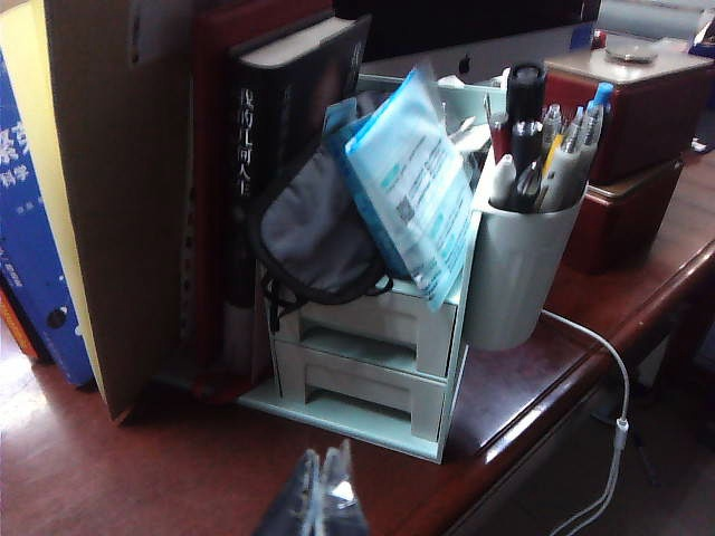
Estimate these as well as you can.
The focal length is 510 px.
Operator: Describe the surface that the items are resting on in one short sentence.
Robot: The items are on a glossy reddish-brown desk.
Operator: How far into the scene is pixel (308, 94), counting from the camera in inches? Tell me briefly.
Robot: Approximately 11.4 inches.
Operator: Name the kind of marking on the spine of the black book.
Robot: White Chinese characters
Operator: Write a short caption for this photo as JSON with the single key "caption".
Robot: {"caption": "A desk organizer with drawers, pens and books on a desk"}
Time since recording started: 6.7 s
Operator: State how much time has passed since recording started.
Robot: 6.7 s
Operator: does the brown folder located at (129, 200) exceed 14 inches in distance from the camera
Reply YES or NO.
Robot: NO
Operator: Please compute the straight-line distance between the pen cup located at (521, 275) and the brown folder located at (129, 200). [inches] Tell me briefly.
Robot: Close to 8.6 inches.
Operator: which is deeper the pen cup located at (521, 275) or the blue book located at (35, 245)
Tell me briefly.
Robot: Looks like the blue book.
